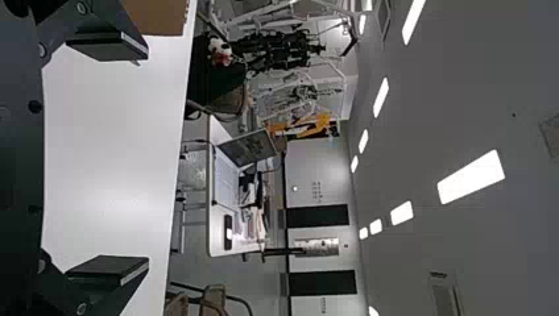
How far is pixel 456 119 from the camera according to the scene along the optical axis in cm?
308.6

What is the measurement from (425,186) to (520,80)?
2.168m

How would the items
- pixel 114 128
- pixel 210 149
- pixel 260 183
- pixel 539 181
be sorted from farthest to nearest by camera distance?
pixel 539 181, pixel 260 183, pixel 210 149, pixel 114 128

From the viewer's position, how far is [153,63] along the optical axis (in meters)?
0.578

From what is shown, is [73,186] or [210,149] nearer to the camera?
[73,186]

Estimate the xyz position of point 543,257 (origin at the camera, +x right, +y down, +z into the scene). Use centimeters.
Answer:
(186.6, 72.5, 204.5)

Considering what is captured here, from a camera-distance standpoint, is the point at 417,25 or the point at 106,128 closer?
the point at 106,128

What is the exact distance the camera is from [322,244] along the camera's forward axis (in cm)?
841.0

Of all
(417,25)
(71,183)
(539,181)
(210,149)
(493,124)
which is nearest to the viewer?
(71,183)

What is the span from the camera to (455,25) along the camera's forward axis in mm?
2986

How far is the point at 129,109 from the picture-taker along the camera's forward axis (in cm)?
49.4

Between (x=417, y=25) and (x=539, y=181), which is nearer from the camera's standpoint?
(x=539, y=181)

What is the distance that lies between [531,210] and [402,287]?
3.845 meters

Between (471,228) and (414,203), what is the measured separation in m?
1.592

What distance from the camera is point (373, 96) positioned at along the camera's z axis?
6458mm

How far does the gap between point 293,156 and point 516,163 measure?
640.4cm

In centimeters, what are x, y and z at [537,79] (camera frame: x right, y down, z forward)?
(178.3, -54.4, 200.1)

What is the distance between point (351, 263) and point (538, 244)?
6828 millimetres

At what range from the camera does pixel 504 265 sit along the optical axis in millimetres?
2464

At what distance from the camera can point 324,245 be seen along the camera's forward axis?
8410 millimetres

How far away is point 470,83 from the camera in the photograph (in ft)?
9.199

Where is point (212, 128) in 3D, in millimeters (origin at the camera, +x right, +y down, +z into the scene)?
(-312, -125, 1257)

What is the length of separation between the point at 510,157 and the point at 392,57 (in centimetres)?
331.4
